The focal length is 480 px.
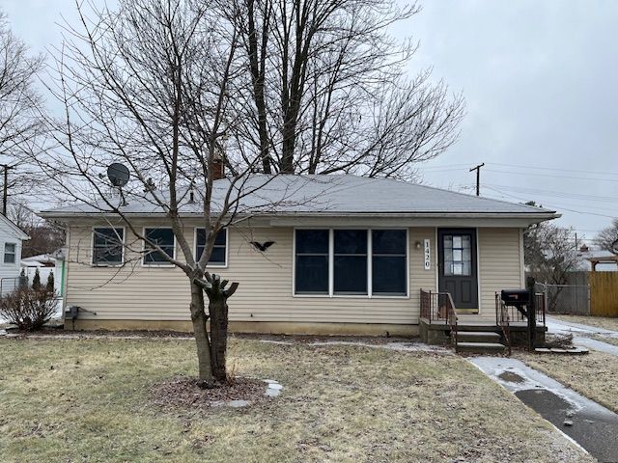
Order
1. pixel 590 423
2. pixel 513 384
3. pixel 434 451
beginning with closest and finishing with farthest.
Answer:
pixel 434 451
pixel 590 423
pixel 513 384

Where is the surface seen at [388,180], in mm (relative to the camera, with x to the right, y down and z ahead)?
(2254, -1434, 13648)

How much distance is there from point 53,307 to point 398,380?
8.76m

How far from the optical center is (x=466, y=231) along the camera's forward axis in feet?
35.8

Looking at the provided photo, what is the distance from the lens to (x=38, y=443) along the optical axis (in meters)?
4.18

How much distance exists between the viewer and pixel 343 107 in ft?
64.0

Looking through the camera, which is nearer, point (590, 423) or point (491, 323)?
point (590, 423)

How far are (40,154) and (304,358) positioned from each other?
5.09m

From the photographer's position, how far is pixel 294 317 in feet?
36.2

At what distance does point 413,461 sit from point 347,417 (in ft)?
3.93

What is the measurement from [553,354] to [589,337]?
139 inches

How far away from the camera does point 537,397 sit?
233 inches

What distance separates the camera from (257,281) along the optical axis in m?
11.1

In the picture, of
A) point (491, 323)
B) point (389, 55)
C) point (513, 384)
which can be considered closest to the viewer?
point (513, 384)

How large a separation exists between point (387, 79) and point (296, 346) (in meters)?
14.2

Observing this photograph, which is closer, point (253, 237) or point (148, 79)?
point (148, 79)

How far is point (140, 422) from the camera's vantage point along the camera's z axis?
185 inches

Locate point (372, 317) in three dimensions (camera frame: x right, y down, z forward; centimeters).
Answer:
(143, 195, 1088)

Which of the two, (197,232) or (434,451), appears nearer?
(434,451)

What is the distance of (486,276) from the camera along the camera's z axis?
423 inches

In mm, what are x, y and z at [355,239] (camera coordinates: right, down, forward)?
(1079, 189, 11117)

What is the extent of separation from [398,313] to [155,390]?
20.6 feet

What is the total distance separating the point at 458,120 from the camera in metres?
21.0
